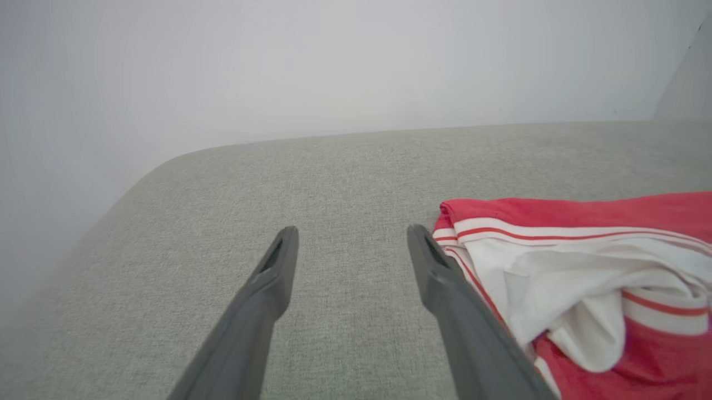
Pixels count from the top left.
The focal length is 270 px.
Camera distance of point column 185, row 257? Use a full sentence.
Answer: The z-distance from the camera to point column 185, row 257 is 24.4cm.
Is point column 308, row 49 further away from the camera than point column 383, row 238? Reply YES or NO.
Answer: YES
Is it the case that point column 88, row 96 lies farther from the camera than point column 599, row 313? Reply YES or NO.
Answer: YES
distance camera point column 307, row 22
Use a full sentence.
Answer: Point column 307, row 22 has a depth from the camera of 49.4cm.
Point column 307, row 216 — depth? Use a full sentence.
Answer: Measured from the camera, point column 307, row 216 is 26.6cm away.
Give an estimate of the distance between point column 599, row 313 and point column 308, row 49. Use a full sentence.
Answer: Taking depth into account, point column 599, row 313 and point column 308, row 49 are 55.1cm apart.
